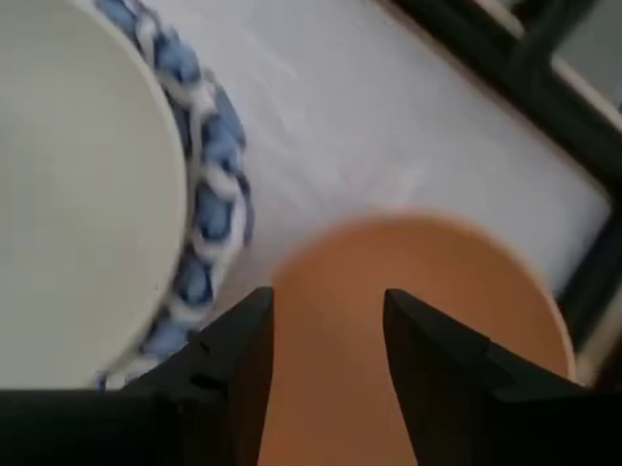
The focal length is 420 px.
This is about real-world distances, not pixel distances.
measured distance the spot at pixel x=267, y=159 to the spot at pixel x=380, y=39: 104 mm
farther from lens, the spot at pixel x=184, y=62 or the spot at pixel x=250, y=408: The spot at pixel x=184, y=62
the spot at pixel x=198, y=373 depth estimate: 61 mm
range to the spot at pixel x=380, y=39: 256 mm
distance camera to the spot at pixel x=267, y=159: 234 mm
